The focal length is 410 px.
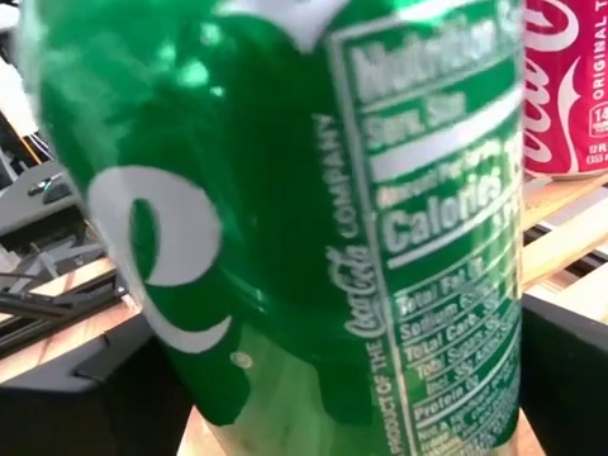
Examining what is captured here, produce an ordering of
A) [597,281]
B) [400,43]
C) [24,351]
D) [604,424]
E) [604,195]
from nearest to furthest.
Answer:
[400,43], [604,424], [597,281], [604,195], [24,351]

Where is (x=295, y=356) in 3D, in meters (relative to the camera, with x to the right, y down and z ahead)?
(-0.001, 0.019, 0.060)

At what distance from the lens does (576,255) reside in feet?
0.500

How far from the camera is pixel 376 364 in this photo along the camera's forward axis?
60mm

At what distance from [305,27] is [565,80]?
159 millimetres

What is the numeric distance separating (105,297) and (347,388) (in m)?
0.594

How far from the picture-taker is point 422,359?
2.40 inches

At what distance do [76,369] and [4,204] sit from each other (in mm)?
1219

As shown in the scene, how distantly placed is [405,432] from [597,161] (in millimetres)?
163

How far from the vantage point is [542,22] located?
5.94 inches

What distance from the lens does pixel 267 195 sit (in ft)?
0.162

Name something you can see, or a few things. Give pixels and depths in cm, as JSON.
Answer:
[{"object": "green can", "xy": [324, 215], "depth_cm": 5.0}]

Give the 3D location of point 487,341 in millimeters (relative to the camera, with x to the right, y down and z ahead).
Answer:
(30, 18, 66)

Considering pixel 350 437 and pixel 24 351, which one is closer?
pixel 350 437

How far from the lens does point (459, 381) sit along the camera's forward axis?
0.214 ft

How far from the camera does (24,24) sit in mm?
53

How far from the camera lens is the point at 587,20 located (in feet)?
0.472

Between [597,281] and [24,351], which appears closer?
[597,281]
